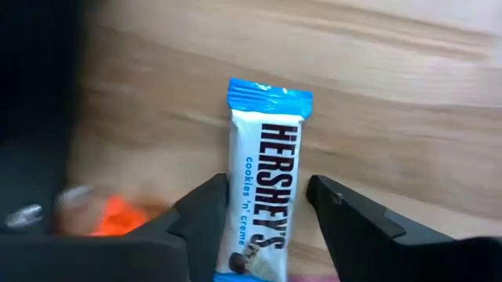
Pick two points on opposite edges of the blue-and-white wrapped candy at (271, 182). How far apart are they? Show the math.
Physical span ≈ 2.5 cm
Edge pixels: (228, 176), (295, 186)
Span in pixels = √((295 − 228)² + (186 − 176)²) = 68 px
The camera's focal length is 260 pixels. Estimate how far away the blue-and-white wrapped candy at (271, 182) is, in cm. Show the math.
Distance = focal length × physical span ÷ span in pixels = 260 × 2.5 ÷ 68 = 9.6 cm
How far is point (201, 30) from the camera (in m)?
0.10
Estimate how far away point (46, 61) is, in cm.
11.1
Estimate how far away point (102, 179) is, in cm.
11.7
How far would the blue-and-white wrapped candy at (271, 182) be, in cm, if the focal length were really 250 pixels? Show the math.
Distance = focal length × physical span ÷ span in pixels = 250 × 2.5 ÷ 68 = 9.2 cm
